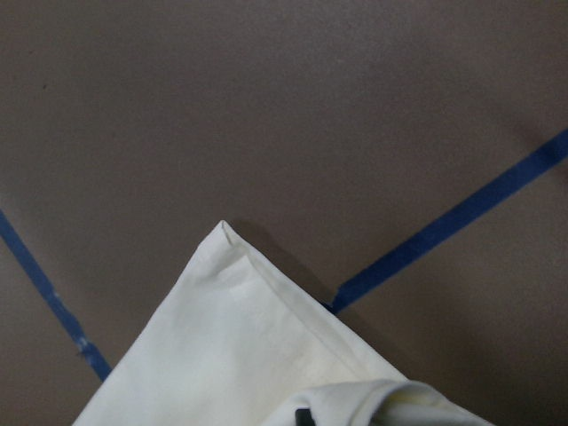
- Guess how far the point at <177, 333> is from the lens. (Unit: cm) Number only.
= 20.9
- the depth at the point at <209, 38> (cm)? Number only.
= 20.5
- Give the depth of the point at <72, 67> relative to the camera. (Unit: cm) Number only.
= 22.4
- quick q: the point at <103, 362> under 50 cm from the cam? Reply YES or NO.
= YES
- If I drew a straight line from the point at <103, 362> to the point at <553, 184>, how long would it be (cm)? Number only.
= 24.5
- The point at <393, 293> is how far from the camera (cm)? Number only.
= 19.3
